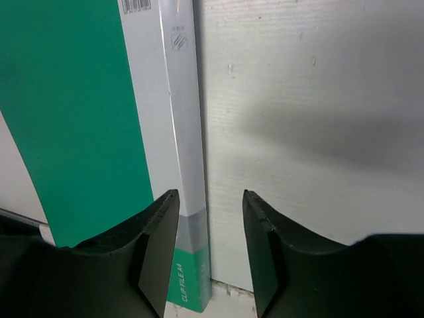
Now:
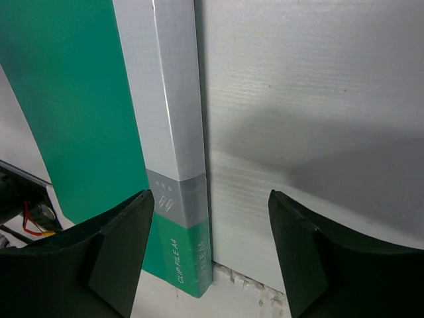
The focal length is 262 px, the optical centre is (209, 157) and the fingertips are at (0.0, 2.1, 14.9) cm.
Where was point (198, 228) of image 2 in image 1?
[200, 252]
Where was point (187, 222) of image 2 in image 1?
[193, 248]
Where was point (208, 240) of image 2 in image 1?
[208, 261]
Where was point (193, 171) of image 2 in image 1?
[196, 206]
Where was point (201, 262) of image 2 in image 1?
[203, 280]
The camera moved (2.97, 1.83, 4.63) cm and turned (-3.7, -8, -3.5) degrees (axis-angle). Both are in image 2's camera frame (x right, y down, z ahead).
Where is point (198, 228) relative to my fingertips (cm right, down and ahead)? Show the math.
Same point in image 1: (200, 252)
Lens distortion: small
With the camera's turn undone = (200, 252) rotated by (3.7, 8, 3.5) degrees = (231, 234)
Shift in x = 231 − 198 = 33 px
Pixels from centre = 231 − 209 = 22 px
Depth = (focal length × move right − pixels from centre × move ahead) / shift = (262 × 2.97 − 22 × 4.63) / 33 = (778.14 − 101.86) / 33 = 676.28 / 33 = 20.5 cm
Right of the camera = (x − centre x) × depth / focal length = (198 − 209) × 20.5 / 262 = -0.9 cm
Down from the camera = (y − centre y) × depth / focal length = (228 − 157) × 20.5 / 262 = 5.6 cm
From the fingertips = (right, down, depth) − fingertips = (-0.9, 5.6, 20.5) − (0.0, 2.1, 14.9) = (-0.9, 3.5, 5.6) cm
Between the fingers? no
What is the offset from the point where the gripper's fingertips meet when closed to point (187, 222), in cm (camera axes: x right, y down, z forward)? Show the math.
Same point in image 1: (193, 248)
Lens distortion: small
With the camera's turn undone = (193, 248) rotated by (3.7, 8, 3.5) degrees = (225, 229)
Shift in x = 225 − 187 = 38 px
Pixels from centre = 225 − 209 = 16 px
Depth = (focal length × move right − pixels from centre × move ahead) / shift = (262 × 2.97 − 16 × 4.63) / 38 = (778.14 − 74.08) / 38 = 704.06 / 38 = 18.5 cm
Right of the camera = (x − centre x) × depth / focal length = (187 − 209) × 18.5 / 262 = -1.6 cm
Down from the camera = (y − centre y) × depth / focal length = (222 − 157) × 18.5 / 262 = 4.6 cm
From the fingertips = (right, down, depth) − fingertips = (-1.6, 4.6, 18.5) − (0.0, 2.1, 14.9) = (-1.6, 2.5, 3.6) cm
Between the fingers? no
